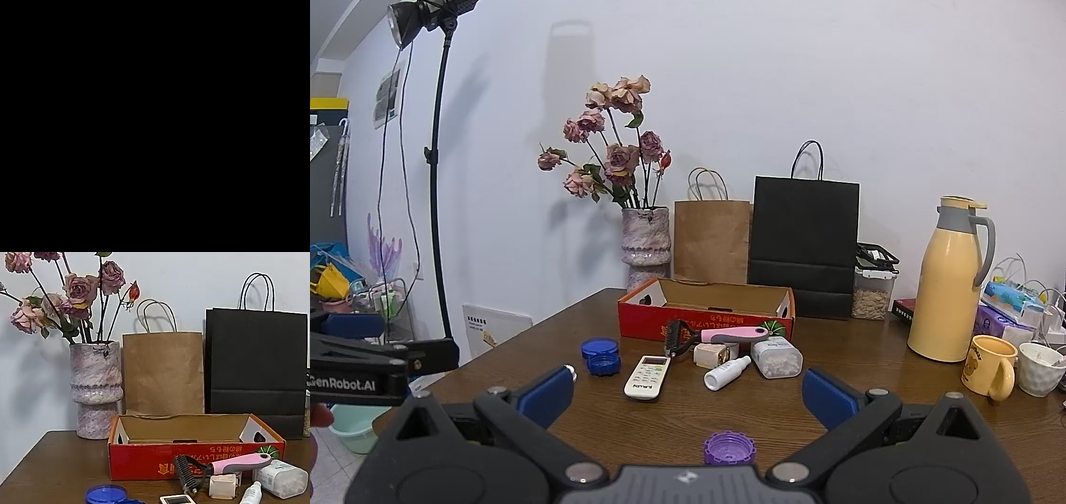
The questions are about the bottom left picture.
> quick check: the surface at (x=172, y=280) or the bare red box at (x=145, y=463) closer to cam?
the bare red box at (x=145, y=463)
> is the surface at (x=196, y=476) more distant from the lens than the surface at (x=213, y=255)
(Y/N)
N
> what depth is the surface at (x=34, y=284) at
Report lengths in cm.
~92.3 centimetres
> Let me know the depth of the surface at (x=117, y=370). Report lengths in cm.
~87.5 centimetres
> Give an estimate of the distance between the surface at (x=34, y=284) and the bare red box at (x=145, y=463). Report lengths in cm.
~60.5 centimetres
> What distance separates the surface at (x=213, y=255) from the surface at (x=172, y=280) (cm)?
~13.4 centimetres
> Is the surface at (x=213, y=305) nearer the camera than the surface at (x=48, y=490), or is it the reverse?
the surface at (x=48, y=490)
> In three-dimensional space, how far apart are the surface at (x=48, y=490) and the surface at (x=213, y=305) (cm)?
~64.0 centimetres
